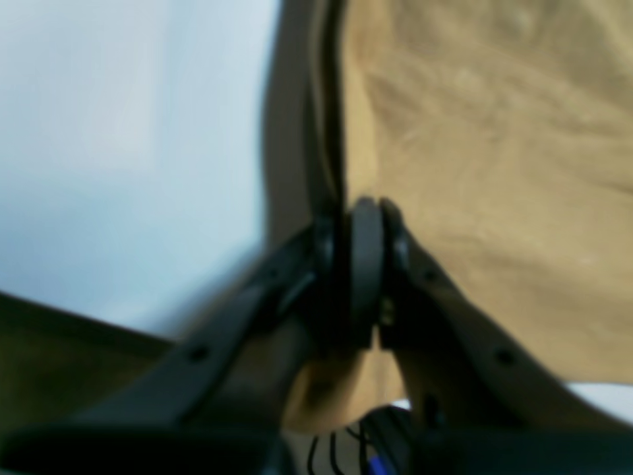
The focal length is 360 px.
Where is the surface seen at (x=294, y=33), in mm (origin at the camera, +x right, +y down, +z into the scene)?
(-6, -63, 113)

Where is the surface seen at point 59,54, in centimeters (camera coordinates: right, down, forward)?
(-6.7, -4.8, 10.1)

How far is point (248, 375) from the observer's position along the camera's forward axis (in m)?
0.065

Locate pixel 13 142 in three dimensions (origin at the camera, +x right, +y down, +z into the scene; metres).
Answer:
(-0.081, -0.026, 0.104)

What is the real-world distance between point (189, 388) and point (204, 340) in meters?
0.012

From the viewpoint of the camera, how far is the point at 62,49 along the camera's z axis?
0.100 metres

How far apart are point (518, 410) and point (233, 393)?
0.146 feet

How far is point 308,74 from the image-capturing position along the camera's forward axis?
0.116 meters

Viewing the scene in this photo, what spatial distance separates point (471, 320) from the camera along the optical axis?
0.069m

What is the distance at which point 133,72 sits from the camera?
4.14 inches

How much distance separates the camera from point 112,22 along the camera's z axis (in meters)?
0.101

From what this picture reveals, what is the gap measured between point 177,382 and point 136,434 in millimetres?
18

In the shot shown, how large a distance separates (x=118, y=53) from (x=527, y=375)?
0.124 meters

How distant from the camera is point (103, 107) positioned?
0.348 ft

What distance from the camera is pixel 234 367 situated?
0.207ft

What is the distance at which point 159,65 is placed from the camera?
0.348ft
